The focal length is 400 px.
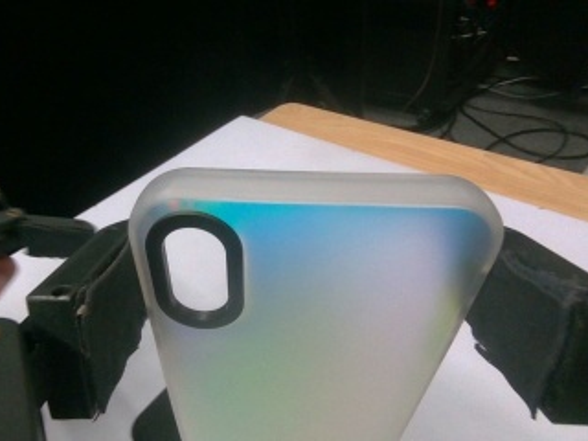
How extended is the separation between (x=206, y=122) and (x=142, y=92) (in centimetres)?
27.9

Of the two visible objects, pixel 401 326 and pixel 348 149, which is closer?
pixel 401 326

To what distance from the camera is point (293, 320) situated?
0.261ft

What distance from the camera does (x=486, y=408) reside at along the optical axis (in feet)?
0.819

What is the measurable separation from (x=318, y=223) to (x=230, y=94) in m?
1.418

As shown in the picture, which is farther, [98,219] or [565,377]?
[98,219]

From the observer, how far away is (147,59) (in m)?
1.078

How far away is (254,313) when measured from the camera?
7.8cm

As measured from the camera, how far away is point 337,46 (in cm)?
145.2

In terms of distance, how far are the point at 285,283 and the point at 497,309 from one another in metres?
0.044

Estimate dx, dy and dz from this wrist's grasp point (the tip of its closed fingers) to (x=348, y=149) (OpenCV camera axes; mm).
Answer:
(64, -91, 373)

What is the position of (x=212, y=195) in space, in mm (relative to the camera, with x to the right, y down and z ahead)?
(-14, -4, 66)

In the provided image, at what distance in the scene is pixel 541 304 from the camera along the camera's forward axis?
0.073m

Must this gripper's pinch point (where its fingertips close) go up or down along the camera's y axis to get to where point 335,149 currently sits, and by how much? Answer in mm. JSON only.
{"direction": "up", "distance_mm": 92}

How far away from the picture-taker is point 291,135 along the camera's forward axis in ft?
1.732

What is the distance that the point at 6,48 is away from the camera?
0.778 meters

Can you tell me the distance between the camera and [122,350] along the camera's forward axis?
3.01 inches

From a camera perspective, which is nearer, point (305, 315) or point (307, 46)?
point (305, 315)

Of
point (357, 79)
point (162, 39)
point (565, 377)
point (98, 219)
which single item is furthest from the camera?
point (357, 79)

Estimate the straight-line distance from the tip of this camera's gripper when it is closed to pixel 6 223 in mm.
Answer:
171

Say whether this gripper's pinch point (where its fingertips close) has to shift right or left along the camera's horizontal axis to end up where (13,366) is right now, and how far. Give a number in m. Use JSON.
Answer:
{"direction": "left", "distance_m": 0.039}

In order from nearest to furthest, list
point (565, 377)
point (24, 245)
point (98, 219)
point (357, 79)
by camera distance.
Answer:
point (565, 377) → point (24, 245) → point (98, 219) → point (357, 79)

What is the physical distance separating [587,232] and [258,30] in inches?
51.63

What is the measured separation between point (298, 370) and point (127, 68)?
113.1 cm

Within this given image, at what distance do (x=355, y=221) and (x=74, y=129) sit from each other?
1071mm

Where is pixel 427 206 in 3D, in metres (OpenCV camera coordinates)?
(0.022, -0.002, 0.068)

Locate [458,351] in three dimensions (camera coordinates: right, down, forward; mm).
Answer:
(111, 89, 279)
